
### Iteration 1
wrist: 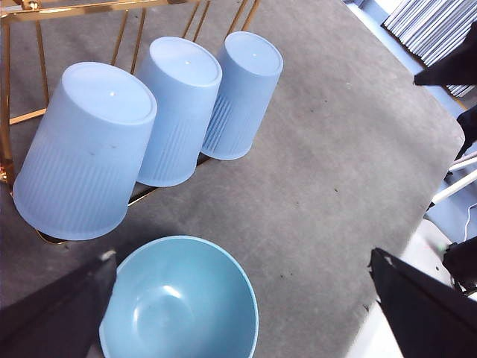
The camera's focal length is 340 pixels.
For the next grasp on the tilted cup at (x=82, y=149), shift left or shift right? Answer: Left
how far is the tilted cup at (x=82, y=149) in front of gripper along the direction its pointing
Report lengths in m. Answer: About 0.094 metres
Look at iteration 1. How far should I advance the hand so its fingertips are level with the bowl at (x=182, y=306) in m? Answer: About 0.134 metres

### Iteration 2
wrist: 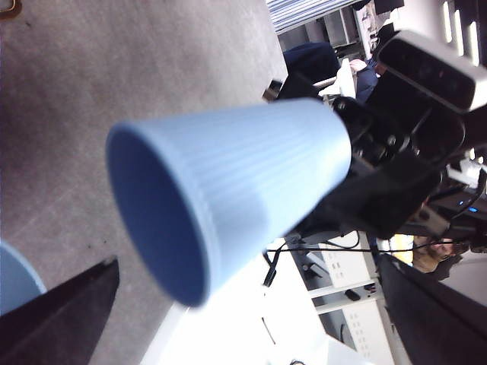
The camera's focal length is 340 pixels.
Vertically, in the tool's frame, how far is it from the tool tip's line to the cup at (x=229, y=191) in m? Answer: Up by 0.033 metres
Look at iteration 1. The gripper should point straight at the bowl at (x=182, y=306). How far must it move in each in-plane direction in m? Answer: Left by 0.054 metres, down by 0.137 metres
